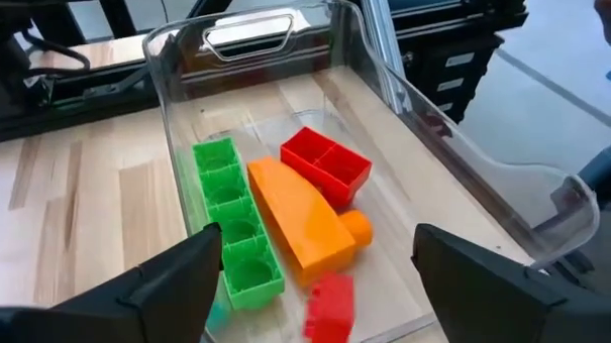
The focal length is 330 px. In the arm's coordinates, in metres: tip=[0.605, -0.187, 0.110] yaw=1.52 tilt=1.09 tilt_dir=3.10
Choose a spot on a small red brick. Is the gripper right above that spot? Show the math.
Small red brick: at (328, 311)
Going straight down, the gripper lands at: (313, 327)
Gap right in the picture: about 0.009 m
Gap up in the picture: about 0.006 m
Picture right, in the arm's axes = (cos(yaw), sin(yaw)) = (cos(1.52), sin(1.52)) = (0.051, 0.999)
Picture up, in the arm's axes = (-sin(yaw), cos(yaw)) = (-0.999, 0.051)
Move = gap right * picture right + gap up * picture up = 0.009 * (0.051, 0.999) + 0.006 * (-0.999, 0.051) = (-0.006, 0.009) m
Goal = tip + move = (0.605, -0.187) + (-0.006, 0.009) = (0.599, -0.178) m
Length of the move = sqrt((-0.006)^2 + 0.009^2) = 0.011 m
Lined up (within 0.02 m)? 0.011 < 0.02, so yes
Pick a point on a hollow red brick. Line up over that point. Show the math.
Hollow red brick: at (326, 165)
Going straight down, the gripper lands at: (313, 327)
Gap right in the picture: about 0.015 m
Gap up in the picture: about 0.111 m
Picture right, in the arm's axes = (cos(yaw), sin(yaw)) = (cos(1.52), sin(1.52)) = (0.051, 0.999)
Picture up, in the arm's axes = (-sin(yaw), cos(yaw)) = (-0.999, 0.051)
Move = gap right * picture right + gap up * picture up = 0.015 * (0.051, 0.999) + 0.111 * (-0.999, 0.051) = (-0.110, 0.021) m
Goal = tip + move = (0.605, -0.187) + (-0.110, 0.021) = (0.495, -0.166) m
Length of the move = sqrt((-0.110)^2 + 0.021^2) = 0.112 m
Lined up to begin with (within 0.02 m)? 0.112 >= 0.02, so no
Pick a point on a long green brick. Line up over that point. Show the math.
Long green brick: at (229, 223)
Going straight down, the gripper lands at: (313, 327)
Gap right in the picture: about -0.050 m
Gap up in the picture: about 0.063 m
Picture right, in the arm's axes = (cos(yaw), sin(yaw)) = (cos(1.52), sin(1.52)) = (0.051, 0.999)
Picture up, in the arm's axes = (-sin(yaw), cos(yaw)) = (-0.999, 0.051)
Move = gap right * picture right + gap up * picture up = -0.050 * (0.051, 0.999) + 0.063 * (-0.999, 0.051) = (-0.065, -0.047) m
Goal = tip + move = (0.605, -0.187) + (-0.065, -0.047) = (0.540, -0.234) m
Length of the move = sqrt((-0.065)^2 + (-0.047)^2) = 0.080 m
Lined up to begin with (within 0.02 m)? 0.080 >= 0.02, so no
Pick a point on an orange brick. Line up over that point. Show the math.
Orange brick: at (300, 216)
Going straight down, the gripper lands at: (313, 327)
Gap right in the picture: about -0.005 m
Gap up in the picture: about 0.067 m
Picture right, in the arm's axes = (cos(yaw), sin(yaw)) = (cos(1.52), sin(1.52)) = (0.051, 0.999)
Picture up, in the arm's axes = (-sin(yaw), cos(yaw)) = (-0.999, 0.051)
Move = gap right * picture right + gap up * picture up = -0.005 * (0.051, 0.999) + 0.067 * (-0.999, 0.051) = (-0.067, -0.002) m
Goal = tip + move = (0.605, -0.187) + (-0.067, -0.002) = (0.538, -0.189) m
Length of the move = sqrt((-0.067)^2 + (-0.002)^2) = 0.067 m
Lined up to begin with (within 0.02 m)? 0.067 >= 0.02, so no
